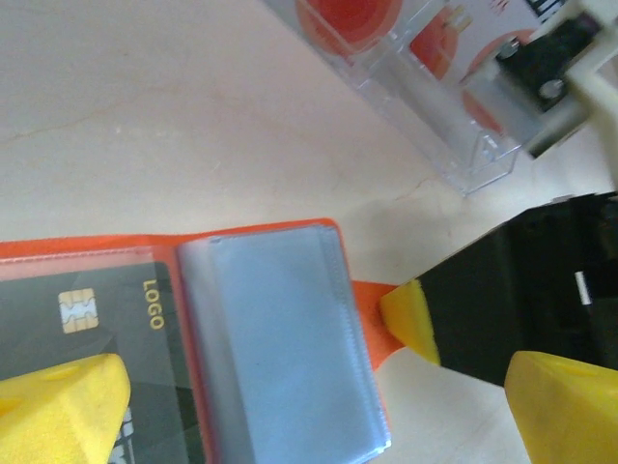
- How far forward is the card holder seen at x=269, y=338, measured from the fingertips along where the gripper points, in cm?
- 3.8 cm
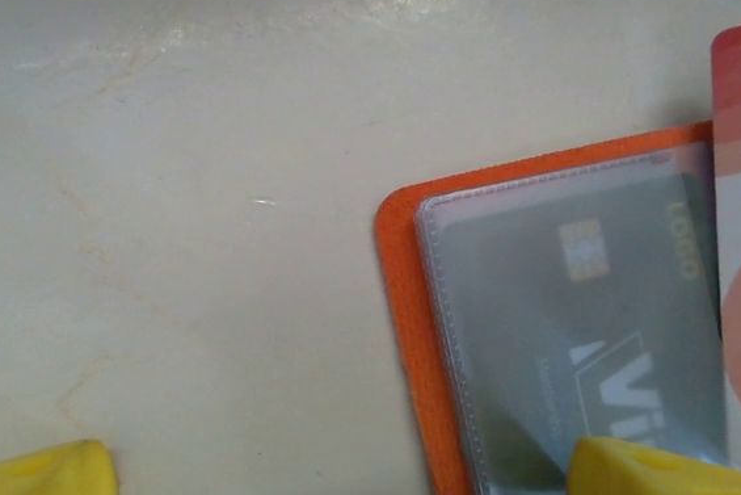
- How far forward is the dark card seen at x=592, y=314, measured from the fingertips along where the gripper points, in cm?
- 1.8 cm
